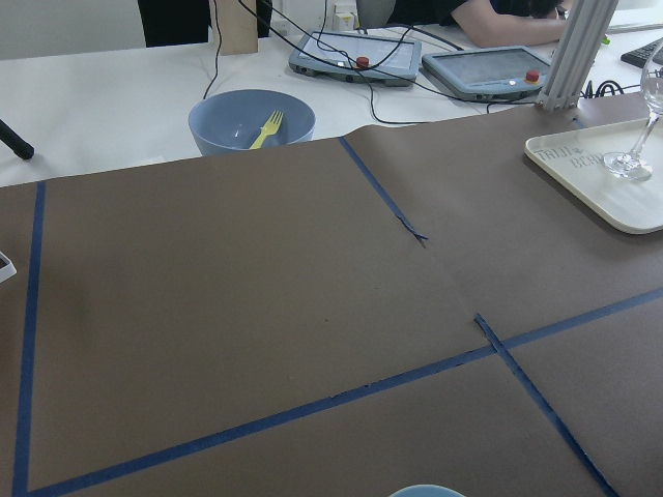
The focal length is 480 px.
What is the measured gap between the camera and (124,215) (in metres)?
0.56

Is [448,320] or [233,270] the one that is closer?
[448,320]

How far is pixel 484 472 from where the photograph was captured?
14.36 inches

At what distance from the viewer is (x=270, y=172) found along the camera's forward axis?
63.5 centimetres

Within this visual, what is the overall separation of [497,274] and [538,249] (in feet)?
0.24

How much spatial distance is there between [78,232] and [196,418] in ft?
0.90

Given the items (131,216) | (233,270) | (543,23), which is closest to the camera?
(233,270)

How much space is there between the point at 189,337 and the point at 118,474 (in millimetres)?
126

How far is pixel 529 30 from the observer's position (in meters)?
1.28

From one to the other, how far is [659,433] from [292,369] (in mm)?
310

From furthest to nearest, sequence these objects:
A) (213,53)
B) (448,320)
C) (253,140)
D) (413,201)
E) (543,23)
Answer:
(543,23), (213,53), (253,140), (413,201), (448,320)

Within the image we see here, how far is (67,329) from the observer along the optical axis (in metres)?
0.44

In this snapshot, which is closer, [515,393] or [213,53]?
[515,393]

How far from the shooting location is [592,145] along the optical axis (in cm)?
73.2

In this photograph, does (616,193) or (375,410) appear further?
(616,193)

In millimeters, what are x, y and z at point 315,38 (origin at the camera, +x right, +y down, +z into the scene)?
(-41, -519, 1177)

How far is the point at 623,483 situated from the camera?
0.36 meters

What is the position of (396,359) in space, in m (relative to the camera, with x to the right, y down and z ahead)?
(0.058, 0.098, 0.434)

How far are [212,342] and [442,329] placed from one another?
216 millimetres

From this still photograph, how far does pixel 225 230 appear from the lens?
1.796 ft

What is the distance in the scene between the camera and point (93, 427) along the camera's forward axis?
0.37 meters

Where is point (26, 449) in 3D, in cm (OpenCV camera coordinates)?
(-22.7, 14.8, 35.6)

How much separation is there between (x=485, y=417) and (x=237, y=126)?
0.61 metres
